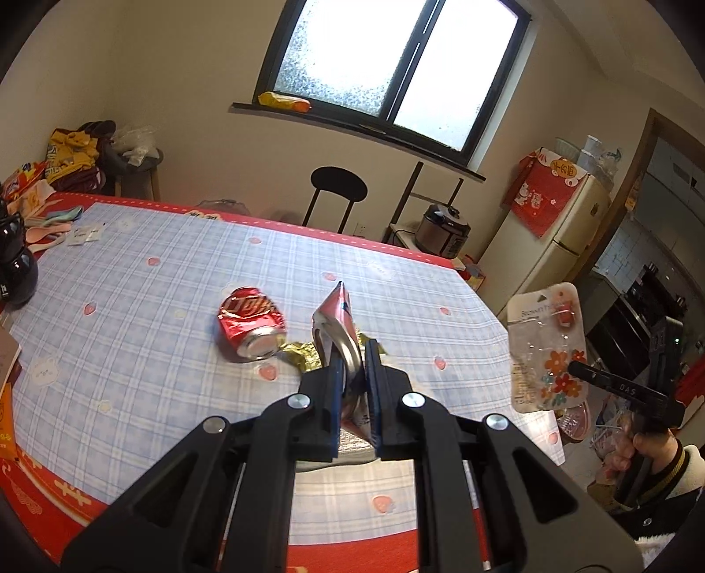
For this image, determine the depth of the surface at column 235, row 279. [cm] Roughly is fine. 45cm
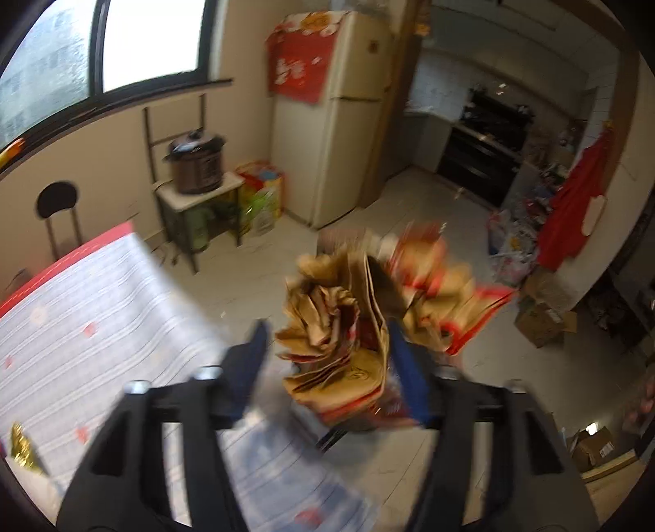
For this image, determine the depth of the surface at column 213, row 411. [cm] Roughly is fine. 6cm
